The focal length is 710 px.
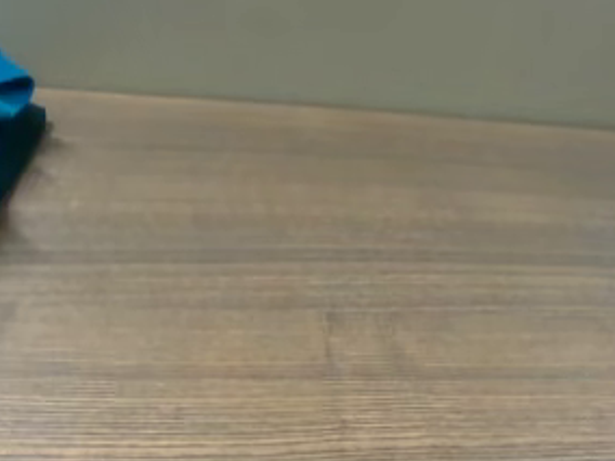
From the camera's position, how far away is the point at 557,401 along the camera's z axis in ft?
1.184

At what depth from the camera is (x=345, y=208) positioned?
0.493 metres

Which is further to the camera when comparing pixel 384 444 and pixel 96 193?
pixel 96 193

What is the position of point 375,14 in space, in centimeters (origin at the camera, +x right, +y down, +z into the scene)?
(5.8, -18.5, 58.9)

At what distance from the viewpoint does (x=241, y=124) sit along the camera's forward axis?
0.582 m

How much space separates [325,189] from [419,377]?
0.185m

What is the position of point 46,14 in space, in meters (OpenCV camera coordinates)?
(-0.211, -0.176, 0.563)

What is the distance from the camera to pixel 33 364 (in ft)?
1.110

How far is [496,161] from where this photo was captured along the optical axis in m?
0.589

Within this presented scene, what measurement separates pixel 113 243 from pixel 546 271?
0.901 feet

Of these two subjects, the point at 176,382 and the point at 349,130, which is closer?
the point at 176,382

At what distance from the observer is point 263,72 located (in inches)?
24.07

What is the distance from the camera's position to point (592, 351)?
1.302 ft

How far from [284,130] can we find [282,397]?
11.53 inches

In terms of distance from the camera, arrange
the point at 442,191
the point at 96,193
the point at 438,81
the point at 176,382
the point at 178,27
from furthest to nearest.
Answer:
the point at 438,81, the point at 178,27, the point at 442,191, the point at 96,193, the point at 176,382

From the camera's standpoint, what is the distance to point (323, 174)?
528mm

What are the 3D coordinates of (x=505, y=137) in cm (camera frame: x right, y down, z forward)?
(18.0, -8.5, 63.0)

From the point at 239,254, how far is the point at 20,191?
152mm

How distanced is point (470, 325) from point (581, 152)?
0.297 meters

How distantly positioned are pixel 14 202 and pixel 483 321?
29.8 centimetres

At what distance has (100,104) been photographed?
579 millimetres

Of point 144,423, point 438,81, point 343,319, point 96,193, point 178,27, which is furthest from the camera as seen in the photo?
point 438,81

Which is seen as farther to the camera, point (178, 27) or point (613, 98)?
point (613, 98)
